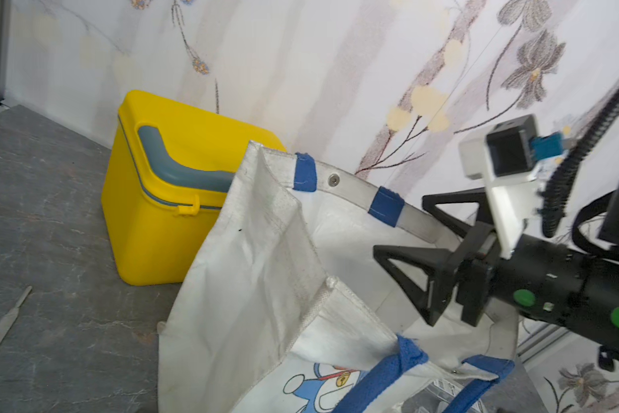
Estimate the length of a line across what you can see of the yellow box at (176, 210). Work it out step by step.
Actual size ≈ 20.0 cm
Endpoints: (154, 283), (207, 111)
Apparent size = √((207 - 154)² + (283 - 111)²) = 180 px
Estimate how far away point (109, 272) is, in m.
0.364
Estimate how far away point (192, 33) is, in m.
0.462
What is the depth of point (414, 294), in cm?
27.6
